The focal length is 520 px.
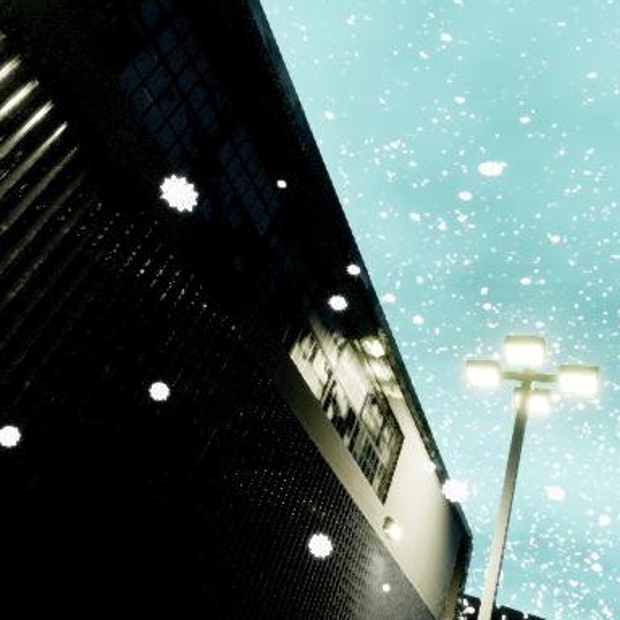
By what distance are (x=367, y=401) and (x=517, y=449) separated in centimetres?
360

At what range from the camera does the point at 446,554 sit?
13.2 m

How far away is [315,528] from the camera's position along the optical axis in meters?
7.25

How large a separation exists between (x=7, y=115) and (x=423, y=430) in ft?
31.6

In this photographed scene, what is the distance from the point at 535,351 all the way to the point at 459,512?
5178 mm

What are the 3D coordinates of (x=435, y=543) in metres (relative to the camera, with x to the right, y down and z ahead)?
(2.89, 5.56, 12.35)

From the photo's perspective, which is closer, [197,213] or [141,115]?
[141,115]

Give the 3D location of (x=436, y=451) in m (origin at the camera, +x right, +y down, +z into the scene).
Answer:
(2.73, 3.18, 11.74)

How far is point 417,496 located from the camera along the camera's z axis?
11.1 metres

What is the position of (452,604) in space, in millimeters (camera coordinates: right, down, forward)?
(3605, 7617, 13362)

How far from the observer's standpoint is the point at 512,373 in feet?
39.2

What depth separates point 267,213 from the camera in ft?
21.1

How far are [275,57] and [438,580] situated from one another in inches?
474

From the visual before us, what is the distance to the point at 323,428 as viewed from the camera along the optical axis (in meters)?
7.44

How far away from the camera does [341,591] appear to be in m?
8.01

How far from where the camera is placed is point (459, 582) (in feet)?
44.9

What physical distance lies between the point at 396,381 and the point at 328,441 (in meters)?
2.75

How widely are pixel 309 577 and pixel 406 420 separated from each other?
4.13 m

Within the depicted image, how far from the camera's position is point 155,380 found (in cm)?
456
